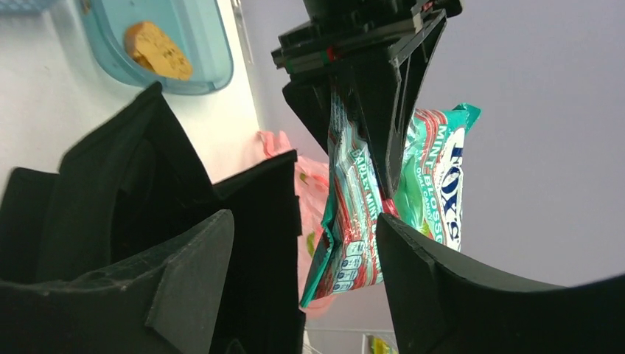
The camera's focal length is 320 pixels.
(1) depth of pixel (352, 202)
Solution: 169 mm
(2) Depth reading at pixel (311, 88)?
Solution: 170 mm
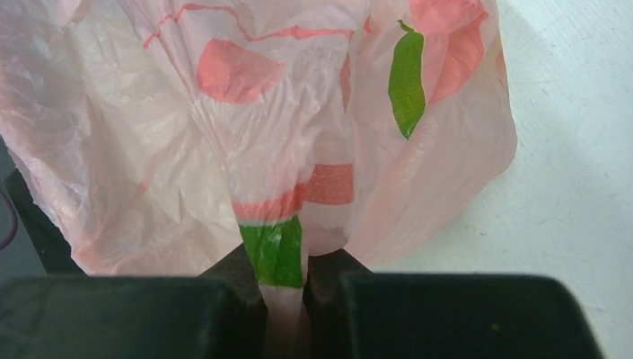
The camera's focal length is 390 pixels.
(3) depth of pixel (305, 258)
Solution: 86 mm
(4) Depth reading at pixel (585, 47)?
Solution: 268 mm
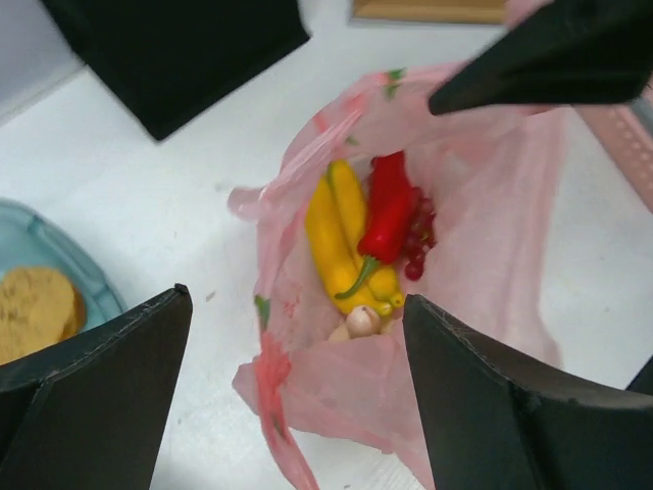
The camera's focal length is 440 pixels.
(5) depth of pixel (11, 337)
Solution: 412 mm
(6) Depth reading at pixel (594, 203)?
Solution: 505 mm
